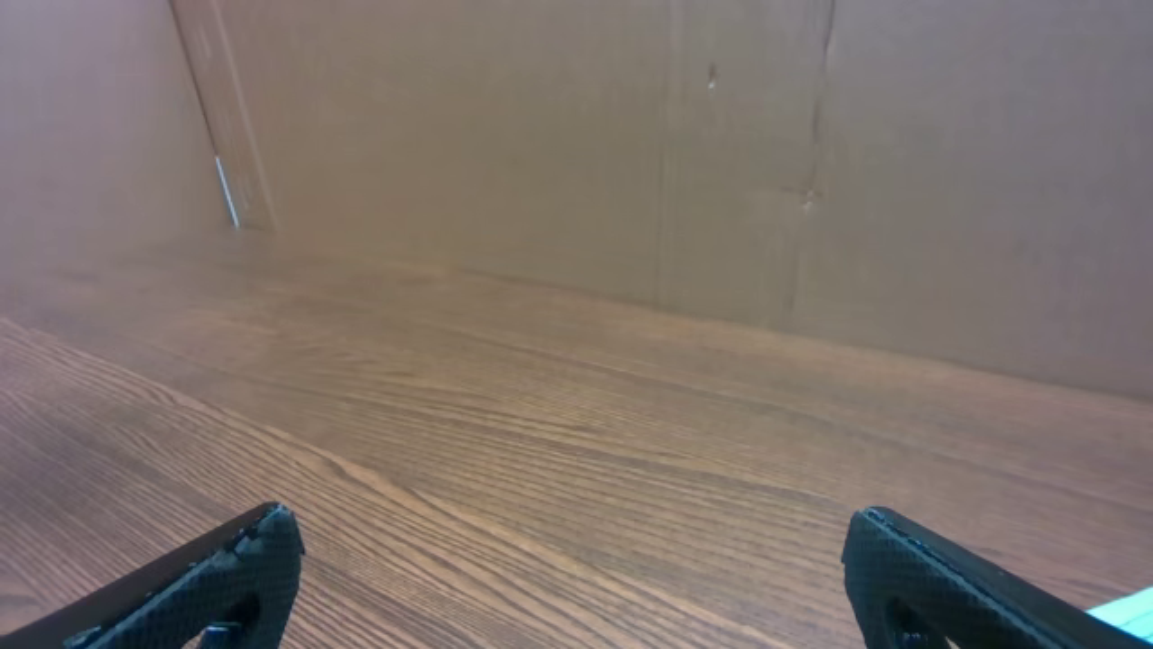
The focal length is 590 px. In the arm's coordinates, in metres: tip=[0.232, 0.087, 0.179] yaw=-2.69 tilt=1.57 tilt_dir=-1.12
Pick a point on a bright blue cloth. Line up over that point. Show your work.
Bright blue cloth: pixel (1125, 610)
Where the gripper would land: below the image
Offset right in the image ≈ 0.285 m
Offset up in the image ≈ 0.141 m
Image right, in the arm's axes = (cos(yaw), sin(yaw)) = (cos(-2.69), sin(-2.69)) = (-0.900, -0.436)
Image up, in the arm's axes = (-sin(yaw), cos(yaw)) = (0.436, -0.900)
Move = offset right × image right + offset up × image up = 0.285 × (-0.900, -0.436) + 0.141 × (0.436, -0.900) = (-0.195, -0.251) m
New position = tip + move = (0.232, 0.087) + (-0.195, -0.251) = (0.037, -0.164) m
Length of the move = √((-0.195)² + (-0.251)²) = 0.318 m
Lined up before the move (within 0.02 m)? 0.318 ≥ 0.02, so no
